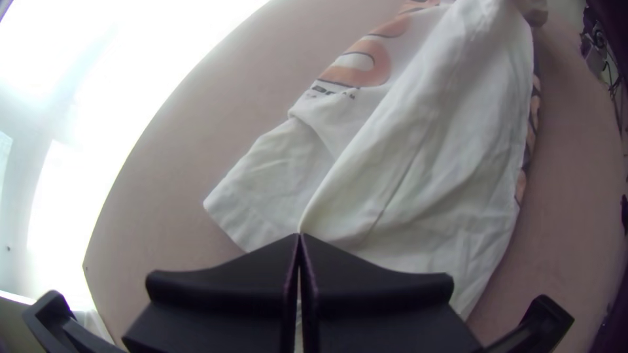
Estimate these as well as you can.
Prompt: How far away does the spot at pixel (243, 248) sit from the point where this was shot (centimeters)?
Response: Approximately 15.7 cm.

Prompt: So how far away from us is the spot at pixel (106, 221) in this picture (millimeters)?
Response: The depth is 261 mm.

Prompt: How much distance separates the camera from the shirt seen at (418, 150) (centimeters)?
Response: It's about 11.6 cm away.

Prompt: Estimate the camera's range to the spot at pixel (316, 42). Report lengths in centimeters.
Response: Estimated at 23.4 cm.

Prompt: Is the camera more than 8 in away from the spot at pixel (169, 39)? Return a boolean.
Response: True

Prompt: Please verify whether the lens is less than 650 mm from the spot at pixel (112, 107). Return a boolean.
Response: True

